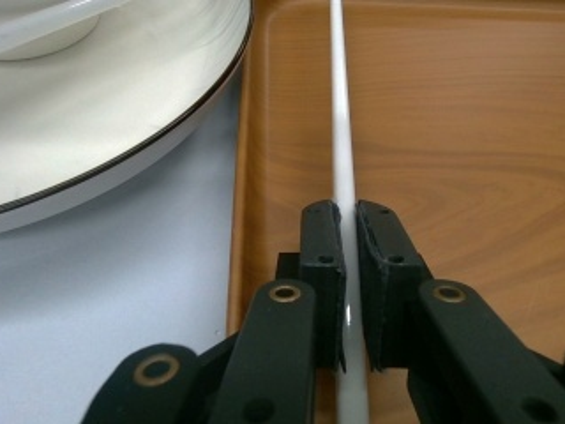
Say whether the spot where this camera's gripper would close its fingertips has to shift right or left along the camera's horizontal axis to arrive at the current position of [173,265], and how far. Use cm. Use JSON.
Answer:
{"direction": "left", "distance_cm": 4.8}

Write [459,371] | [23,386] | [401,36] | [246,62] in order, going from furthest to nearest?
1. [401,36]
2. [246,62]
3. [23,386]
4. [459,371]

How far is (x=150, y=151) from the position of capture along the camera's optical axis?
100mm

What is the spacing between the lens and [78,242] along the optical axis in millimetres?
118

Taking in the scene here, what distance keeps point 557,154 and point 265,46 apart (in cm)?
12.4

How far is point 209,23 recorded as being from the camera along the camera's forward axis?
154mm

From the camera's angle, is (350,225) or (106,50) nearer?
(350,225)

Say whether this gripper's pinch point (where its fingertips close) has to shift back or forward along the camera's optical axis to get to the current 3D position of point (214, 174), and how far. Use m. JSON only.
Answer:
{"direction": "forward", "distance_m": 0.019}

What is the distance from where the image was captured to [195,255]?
116 millimetres

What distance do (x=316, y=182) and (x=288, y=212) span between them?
1.4 centimetres

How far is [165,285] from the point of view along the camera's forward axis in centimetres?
11.1

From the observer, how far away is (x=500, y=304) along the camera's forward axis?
106mm

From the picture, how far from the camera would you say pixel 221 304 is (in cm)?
10.8

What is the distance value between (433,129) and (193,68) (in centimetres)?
9.4

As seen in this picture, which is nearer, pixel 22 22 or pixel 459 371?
pixel 459 371

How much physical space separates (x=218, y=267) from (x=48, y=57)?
0.364ft

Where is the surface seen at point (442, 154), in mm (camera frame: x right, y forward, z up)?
(58, 136, 21)

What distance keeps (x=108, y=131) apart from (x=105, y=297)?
0.057 meters

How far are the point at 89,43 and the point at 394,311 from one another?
154mm

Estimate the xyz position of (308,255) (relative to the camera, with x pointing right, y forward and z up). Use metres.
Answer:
(0.005, 0.078, -0.009)

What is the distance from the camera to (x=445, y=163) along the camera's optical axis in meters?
0.133

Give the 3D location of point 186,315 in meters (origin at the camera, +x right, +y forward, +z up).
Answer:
(-0.026, 0.106, -0.028)

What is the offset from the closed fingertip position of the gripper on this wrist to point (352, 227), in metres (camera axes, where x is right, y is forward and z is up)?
(0.001, -0.017, 0.004)

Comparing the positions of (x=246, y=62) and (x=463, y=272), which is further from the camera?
(x=246, y=62)

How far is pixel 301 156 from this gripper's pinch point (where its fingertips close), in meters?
0.036

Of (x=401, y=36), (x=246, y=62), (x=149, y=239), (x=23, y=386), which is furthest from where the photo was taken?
(x=401, y=36)

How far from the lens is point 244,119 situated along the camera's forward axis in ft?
0.413
